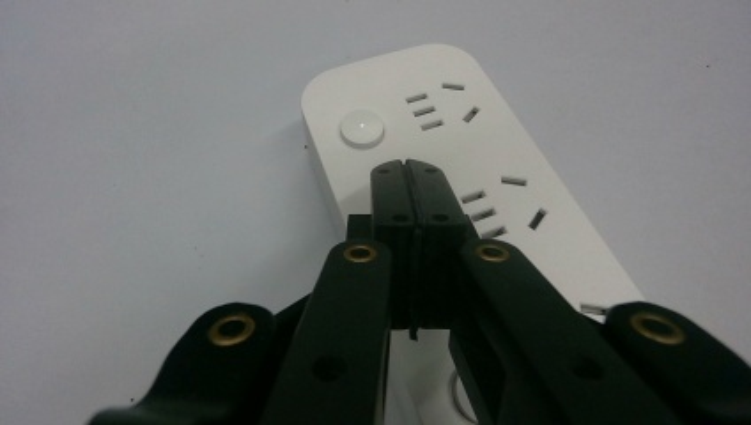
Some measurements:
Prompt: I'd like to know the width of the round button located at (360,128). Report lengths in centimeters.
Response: 1.4 cm

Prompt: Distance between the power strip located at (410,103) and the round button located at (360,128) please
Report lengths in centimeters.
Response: 2.2 cm

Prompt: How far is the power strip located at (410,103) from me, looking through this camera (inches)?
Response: 5.4 in

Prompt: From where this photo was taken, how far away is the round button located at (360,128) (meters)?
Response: 0.128 m

